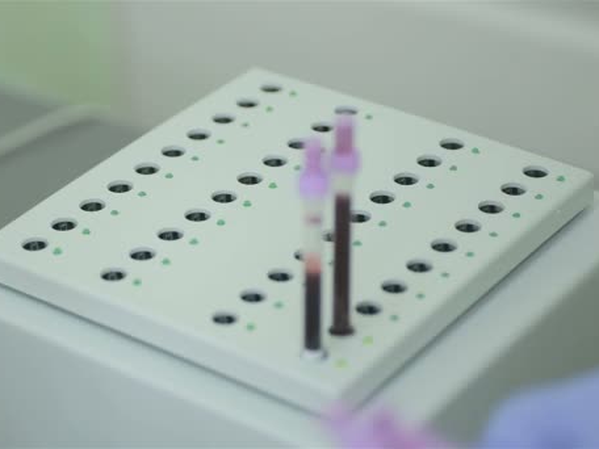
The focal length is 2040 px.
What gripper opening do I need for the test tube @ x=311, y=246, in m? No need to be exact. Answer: 0.01 m
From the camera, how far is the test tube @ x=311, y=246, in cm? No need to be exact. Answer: 98 cm
